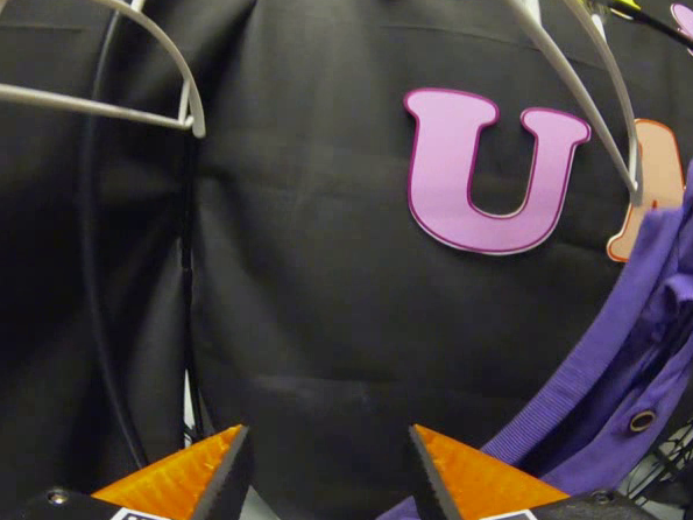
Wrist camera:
Query: For this image, determine the depth of the black upright post near x=91, y=281.
(A) 31.4 centimetres
(B) 8.9 centimetres
(C) 16.7 centimetres
(D) 4.8 centimetres
Result: A
Query: For this image, determine the depth of the spot at x=254, y=337.
(A) 59.3 centimetres
(B) 108.7 centimetres
Result: A
Query: For this image, determine the depth of the spot at x=70, y=205.
(A) 31.4 centimetres
(B) 6.9 centimetres
(C) 18.9 centimetres
(D) 11.4 centimetres
Result: A
Query: For this image, determine the depth of the spot at x=77, y=69.
(A) 7.8 centimetres
(B) 26.4 centimetres
(C) 14.3 centimetres
Result: B
Query: For this image, determine the depth of the spot at x=365, y=39.
(A) 76.2 centimetres
(B) 52.7 centimetres
Result: B
